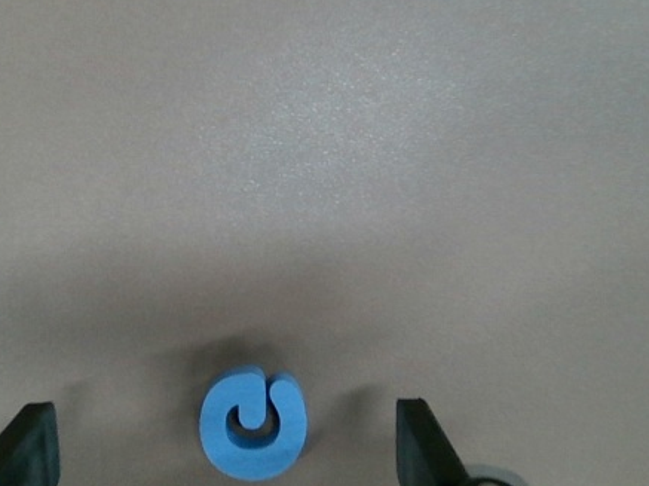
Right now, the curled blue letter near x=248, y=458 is 1.4 cm from the gripper tips.
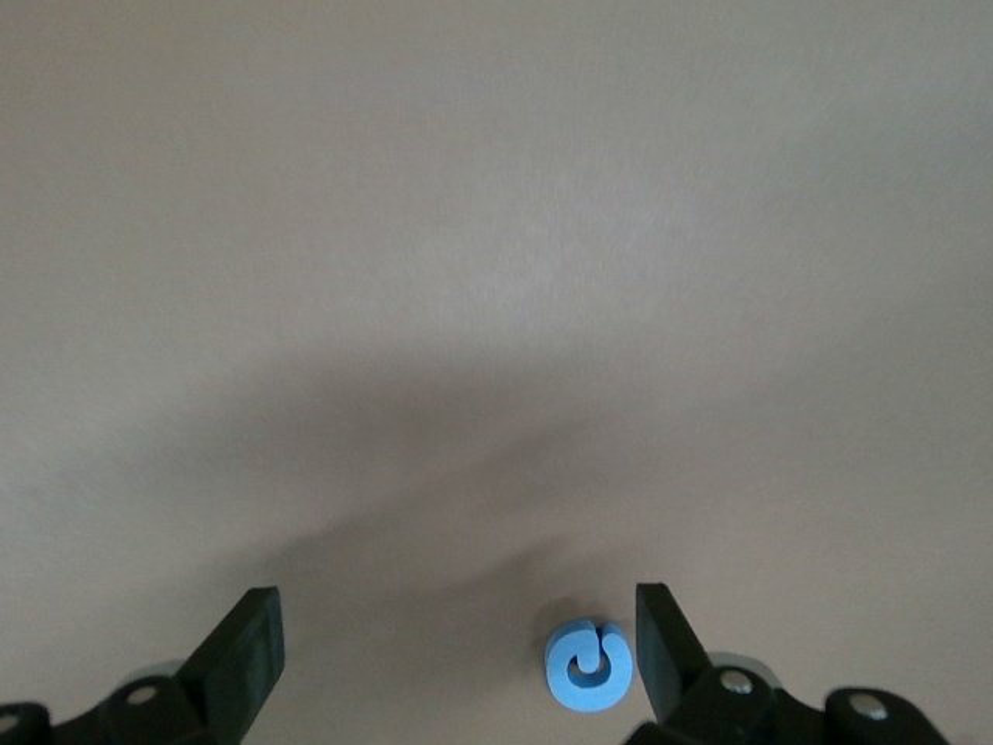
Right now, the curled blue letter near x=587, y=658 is 7.8 cm from the gripper tips.
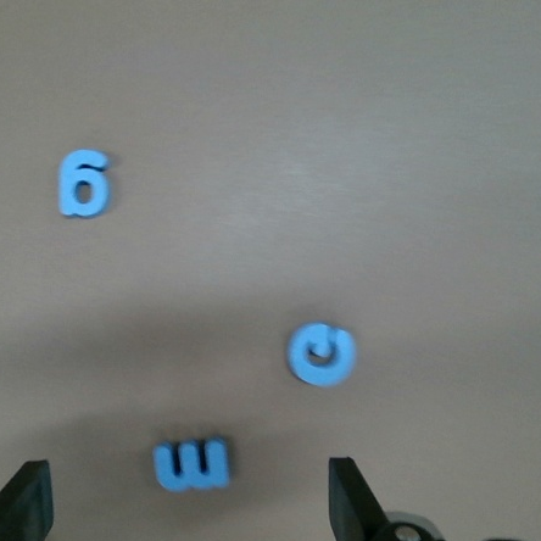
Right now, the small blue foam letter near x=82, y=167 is 15.0 cm from the gripper tips.
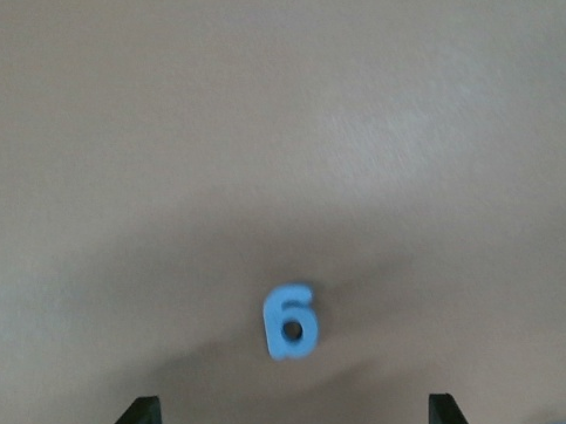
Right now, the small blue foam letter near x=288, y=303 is 4.9 cm from the gripper tips.
